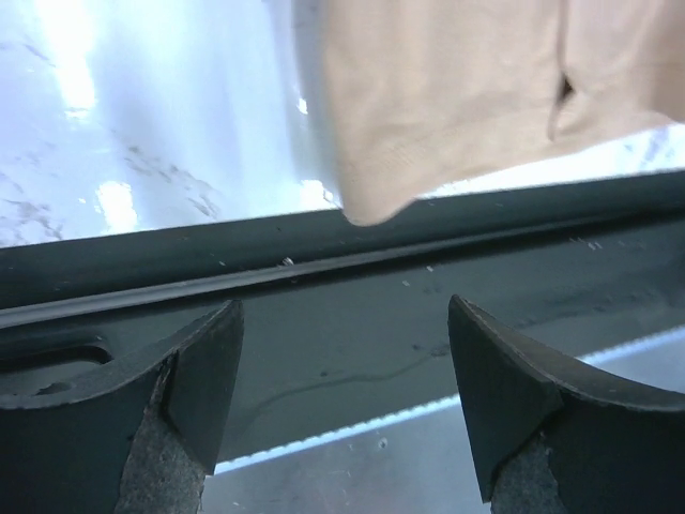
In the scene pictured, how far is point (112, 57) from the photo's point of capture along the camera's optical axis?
0.432ft

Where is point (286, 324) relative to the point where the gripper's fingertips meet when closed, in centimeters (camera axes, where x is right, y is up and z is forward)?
(-2.9, -1.4, 6.0)

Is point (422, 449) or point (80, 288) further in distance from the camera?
point (422, 449)

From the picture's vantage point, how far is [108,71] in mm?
133

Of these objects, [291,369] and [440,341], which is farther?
[440,341]

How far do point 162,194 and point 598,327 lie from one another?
310 mm

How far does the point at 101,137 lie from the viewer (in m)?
0.14

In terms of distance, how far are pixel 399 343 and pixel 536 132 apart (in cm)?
13.4

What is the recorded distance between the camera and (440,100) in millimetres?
178

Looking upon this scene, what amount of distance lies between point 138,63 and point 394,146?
10.1 cm

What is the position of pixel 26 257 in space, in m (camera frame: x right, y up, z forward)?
(-0.120, 0.000, 0.155)

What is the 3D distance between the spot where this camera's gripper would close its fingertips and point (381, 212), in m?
0.06

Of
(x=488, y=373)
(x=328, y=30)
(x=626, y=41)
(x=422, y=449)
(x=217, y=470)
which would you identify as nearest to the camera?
(x=488, y=373)

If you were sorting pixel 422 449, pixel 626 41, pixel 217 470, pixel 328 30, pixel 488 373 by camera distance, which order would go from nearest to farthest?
pixel 488 373 < pixel 328 30 < pixel 626 41 < pixel 217 470 < pixel 422 449

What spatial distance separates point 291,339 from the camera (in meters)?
0.21

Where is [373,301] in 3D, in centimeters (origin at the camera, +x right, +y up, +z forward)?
(1.3, -2.2, 22.1)

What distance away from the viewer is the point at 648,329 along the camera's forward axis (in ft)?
1.12

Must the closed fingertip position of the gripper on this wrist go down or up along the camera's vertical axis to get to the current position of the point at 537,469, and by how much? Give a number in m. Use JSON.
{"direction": "down", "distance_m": 0.022}

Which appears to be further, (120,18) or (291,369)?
(291,369)

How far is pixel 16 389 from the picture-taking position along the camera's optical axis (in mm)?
166

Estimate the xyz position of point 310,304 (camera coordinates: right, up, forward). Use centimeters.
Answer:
(-1.9, -2.3, 20.8)

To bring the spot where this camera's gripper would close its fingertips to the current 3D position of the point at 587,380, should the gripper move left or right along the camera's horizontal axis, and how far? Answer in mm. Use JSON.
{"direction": "right", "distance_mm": 51}

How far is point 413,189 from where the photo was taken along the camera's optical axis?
7.73 inches

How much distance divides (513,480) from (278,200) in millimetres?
131

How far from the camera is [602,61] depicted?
19.5 centimetres

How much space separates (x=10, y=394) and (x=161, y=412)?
0.12 meters

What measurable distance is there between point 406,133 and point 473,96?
34 mm
